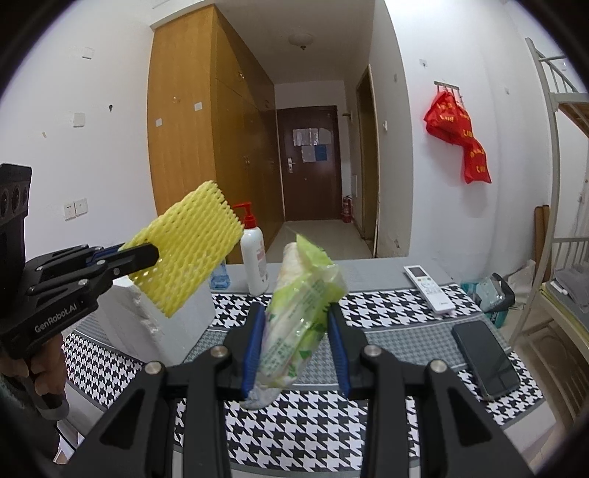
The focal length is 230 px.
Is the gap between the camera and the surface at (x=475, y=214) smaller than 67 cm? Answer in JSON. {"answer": false}
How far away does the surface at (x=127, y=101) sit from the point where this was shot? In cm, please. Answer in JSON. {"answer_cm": 100.0}
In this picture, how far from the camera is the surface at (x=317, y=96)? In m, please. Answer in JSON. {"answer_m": 3.210}
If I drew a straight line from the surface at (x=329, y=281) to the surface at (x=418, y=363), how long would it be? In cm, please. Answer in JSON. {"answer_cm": 26.9}
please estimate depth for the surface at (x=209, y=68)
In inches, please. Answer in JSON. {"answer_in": 43.3}
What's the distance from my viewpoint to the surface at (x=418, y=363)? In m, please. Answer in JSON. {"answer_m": 0.263}
